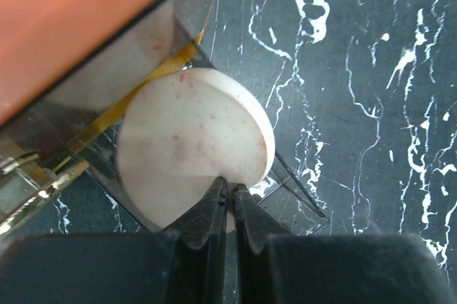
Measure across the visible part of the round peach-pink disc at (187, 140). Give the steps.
Physical span ≈ 8.4 cm
Endpoints: (119, 172), (261, 106)
Span in pixels = sqrt((261 - 119)^2 + (172 - 106)^2) = 157 px
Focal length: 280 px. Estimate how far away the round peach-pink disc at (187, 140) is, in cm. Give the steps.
Distance from the camera = focal length * physical span / span in pixels = 280 * 8.4 / 157 = 15.0 cm
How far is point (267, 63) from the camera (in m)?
0.199
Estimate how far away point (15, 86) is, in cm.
4.6
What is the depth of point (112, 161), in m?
0.191
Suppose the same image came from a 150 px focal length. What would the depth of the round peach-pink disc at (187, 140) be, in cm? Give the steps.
Distance from the camera = focal length * physical span / span in pixels = 150 * 8.4 / 157 = 8.0 cm
